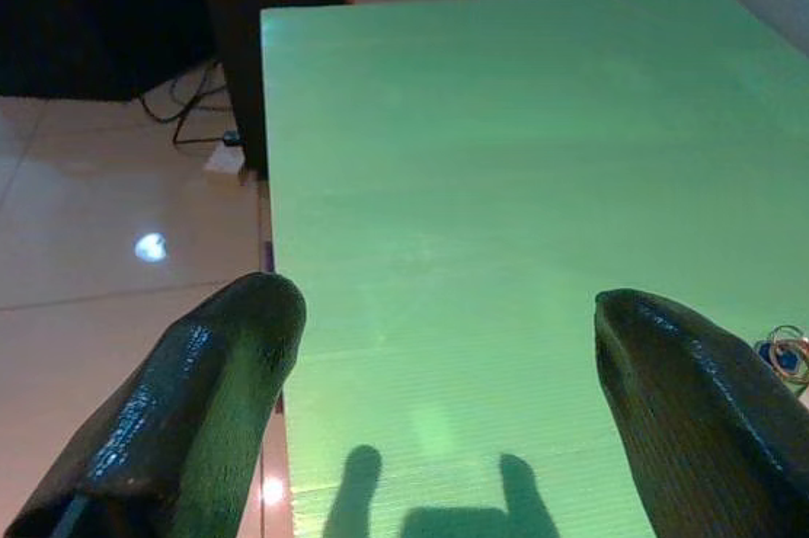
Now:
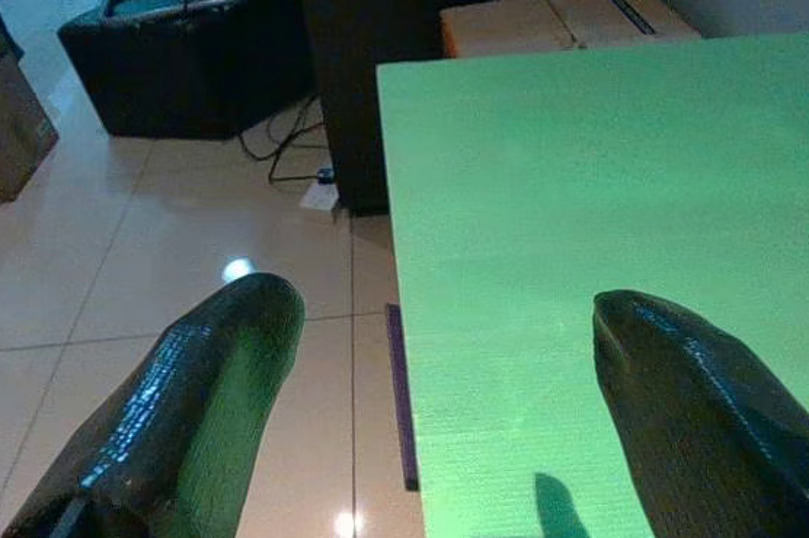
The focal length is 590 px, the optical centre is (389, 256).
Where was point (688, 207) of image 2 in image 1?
[556, 144]
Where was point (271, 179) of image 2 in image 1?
[175, 142]
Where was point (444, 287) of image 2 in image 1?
[318, 220]
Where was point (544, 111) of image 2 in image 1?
[428, 56]
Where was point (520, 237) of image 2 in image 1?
[395, 173]
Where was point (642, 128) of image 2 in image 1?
[519, 74]
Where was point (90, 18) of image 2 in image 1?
out of view
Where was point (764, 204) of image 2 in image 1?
[624, 142]
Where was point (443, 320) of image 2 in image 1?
[314, 251]
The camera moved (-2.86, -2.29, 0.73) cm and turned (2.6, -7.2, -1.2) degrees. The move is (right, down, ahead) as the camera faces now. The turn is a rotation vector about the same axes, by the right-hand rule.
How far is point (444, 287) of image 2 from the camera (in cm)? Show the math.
Same point in image 1: (318, 220)
Lens distortion: small
Without the rotation = (318, 220) rotated by (-2.6, 7.2, 1.2) degrees = (393, 246)
Parallax in x = 393 - 444 = -51 px
Pixels from centre = 393 - 389 = 4 px
Depth = (focal length * move right - pixels from centre * move ahead) / parallax = (590 * (-2.86) - 4 * 0.73) / (-51) = (-1687.4 - 2.92) / (-51) = -1690.32 / (-51) = 33.1 cm
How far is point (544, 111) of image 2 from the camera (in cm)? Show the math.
Same point in image 1: (428, 56)
Lens distortion: small
Without the rotation = (428, 56) rotated by (-2.6, 7.2, 1.2) degrees = (506, 84)
Parallax in x = 506 - 544 = -38 px
Pixels from centre = 506 - 389 = 117 px
Depth = (focal length * move right - pixels from centre * move ahead) / parallax = (590 * (-2.86) - 117 * 0.73) / (-38) = (-1687.4 - 85.41) / (-38) = -1772.81 / (-38) = 46.7 cm
